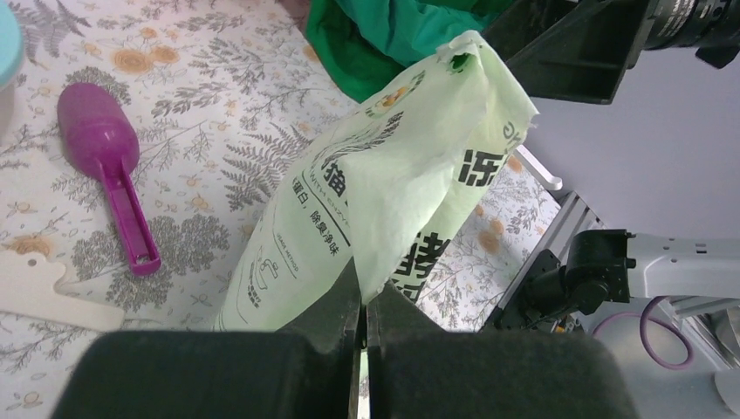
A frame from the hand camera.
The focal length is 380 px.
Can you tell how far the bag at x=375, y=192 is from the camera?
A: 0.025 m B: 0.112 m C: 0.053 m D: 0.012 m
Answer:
B
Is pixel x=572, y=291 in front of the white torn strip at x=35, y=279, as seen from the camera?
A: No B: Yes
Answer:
A
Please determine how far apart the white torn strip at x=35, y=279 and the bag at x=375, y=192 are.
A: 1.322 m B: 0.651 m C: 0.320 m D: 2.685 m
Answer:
C
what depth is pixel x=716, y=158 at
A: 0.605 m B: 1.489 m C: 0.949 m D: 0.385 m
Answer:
A
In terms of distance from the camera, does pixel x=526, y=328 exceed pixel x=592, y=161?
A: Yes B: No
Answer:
B
